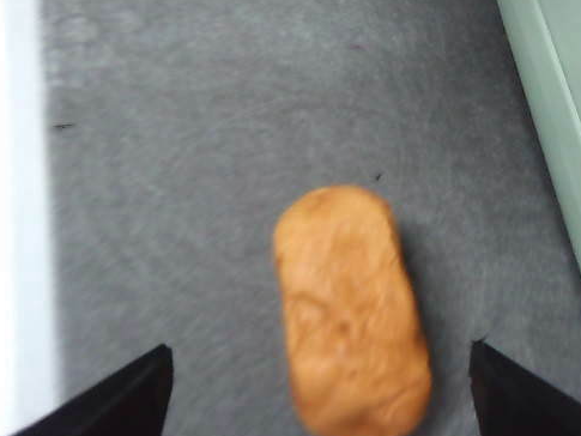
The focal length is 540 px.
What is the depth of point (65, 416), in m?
0.09
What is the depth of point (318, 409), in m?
0.18
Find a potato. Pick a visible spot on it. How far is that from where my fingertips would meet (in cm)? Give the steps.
Where the fingertips would meet: pixel (325, 361), depth ≈ 12.3 cm
Potato: pixel (350, 312), depth ≈ 18.5 cm
Forward = object depth − fingertip depth = 18.5 − 12.3 = 6.2 cm
Right of the fingertips ≈ 0.9 cm
Down from the fingertips ≈ -0.2 cm
Total distance = √(forward² + right² + down²) = √(6.2² + 0.9² + (-0.2)²) = 6.3 cm
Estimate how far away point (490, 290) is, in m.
0.23
